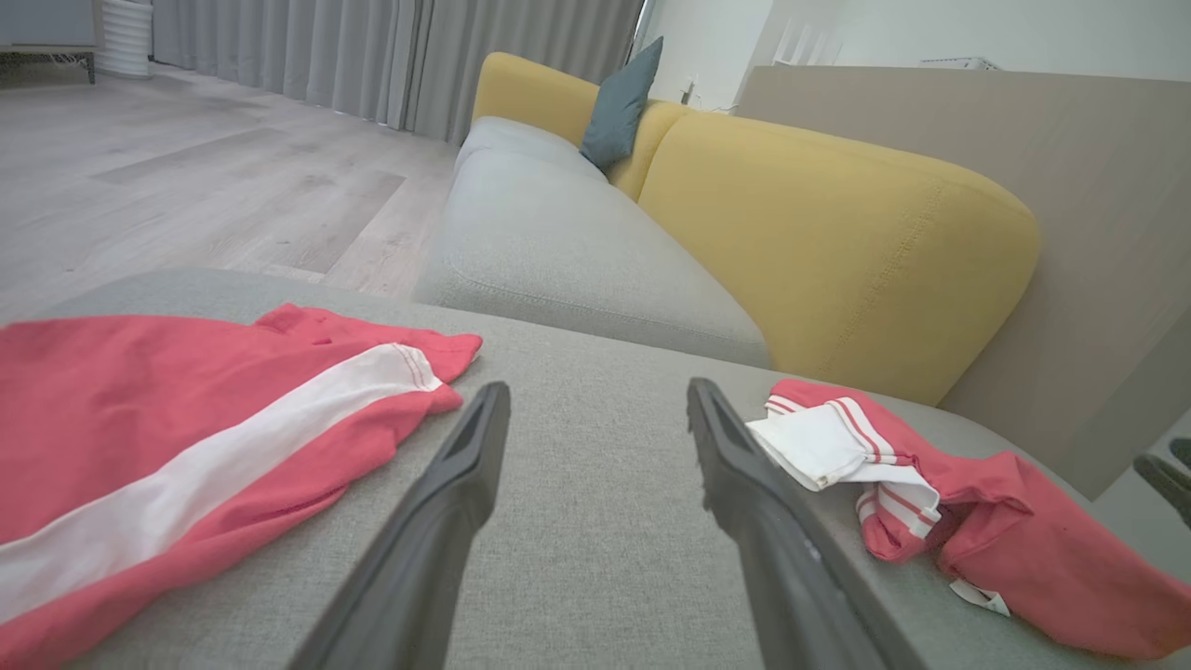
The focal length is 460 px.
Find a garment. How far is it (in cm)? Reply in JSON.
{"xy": [986, 508], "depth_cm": 27.4}
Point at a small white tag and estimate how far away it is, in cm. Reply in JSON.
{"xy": [986, 598], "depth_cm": 28.7}
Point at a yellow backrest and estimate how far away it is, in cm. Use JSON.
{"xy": [866, 245], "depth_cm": 67.0}
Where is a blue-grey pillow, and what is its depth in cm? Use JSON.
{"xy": [622, 96], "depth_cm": 177.0}
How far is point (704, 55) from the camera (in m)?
2.054
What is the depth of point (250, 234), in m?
1.198
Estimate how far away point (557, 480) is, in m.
0.267
